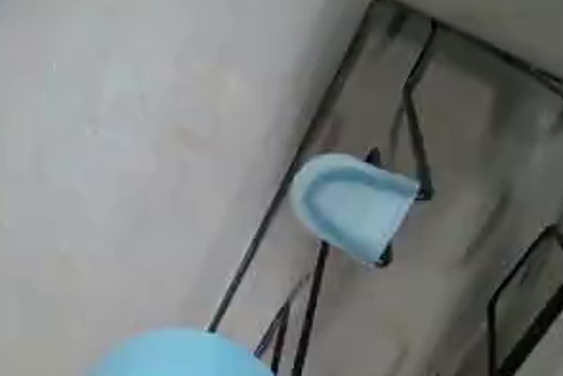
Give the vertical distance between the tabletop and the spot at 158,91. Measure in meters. 0.000
